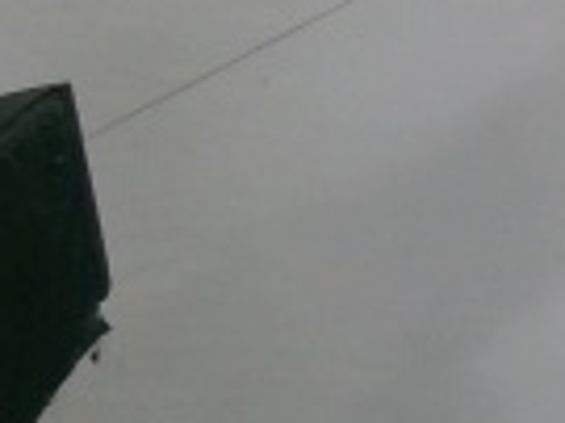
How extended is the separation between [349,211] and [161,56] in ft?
0.164

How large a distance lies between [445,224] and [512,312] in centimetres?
2.2

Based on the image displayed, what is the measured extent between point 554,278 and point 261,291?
5.7cm

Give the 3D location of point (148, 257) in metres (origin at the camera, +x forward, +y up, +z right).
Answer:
(0.177, -0.008, -0.024)

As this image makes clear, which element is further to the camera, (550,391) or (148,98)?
(148,98)

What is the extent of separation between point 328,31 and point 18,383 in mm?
127

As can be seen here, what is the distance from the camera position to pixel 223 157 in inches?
7.26

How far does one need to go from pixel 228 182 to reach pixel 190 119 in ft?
0.050

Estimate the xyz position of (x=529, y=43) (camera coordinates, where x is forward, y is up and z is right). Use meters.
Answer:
(0.194, 0.037, 0.054)

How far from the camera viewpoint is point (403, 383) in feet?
0.553

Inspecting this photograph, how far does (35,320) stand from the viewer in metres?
0.086

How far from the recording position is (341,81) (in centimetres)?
19.0

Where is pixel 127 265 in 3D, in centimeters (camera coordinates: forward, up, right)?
(17.6, -1.0, -2.7)

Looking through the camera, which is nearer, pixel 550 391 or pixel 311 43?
pixel 550 391

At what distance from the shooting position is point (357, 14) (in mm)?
196

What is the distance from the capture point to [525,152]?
18.5 cm

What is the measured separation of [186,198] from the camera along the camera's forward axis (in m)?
0.181

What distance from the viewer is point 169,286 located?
6.89 inches

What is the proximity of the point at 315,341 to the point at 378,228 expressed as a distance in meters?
0.026

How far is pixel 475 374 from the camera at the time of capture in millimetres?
169
